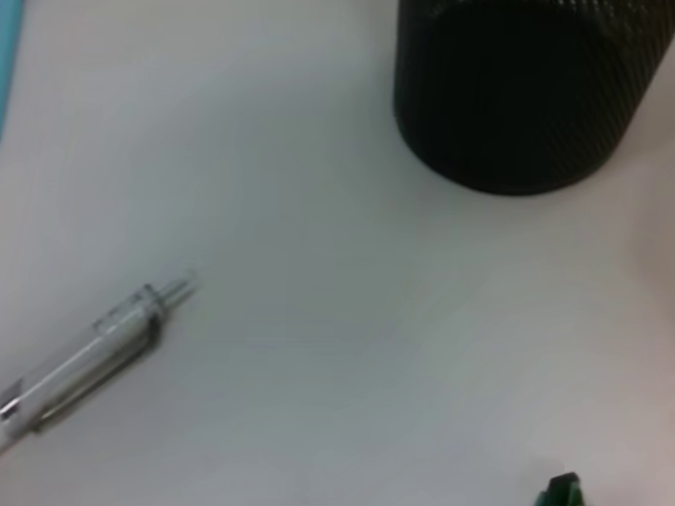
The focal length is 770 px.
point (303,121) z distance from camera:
26.8 cm.
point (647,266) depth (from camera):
23.8 cm.
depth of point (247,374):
22.5 cm.
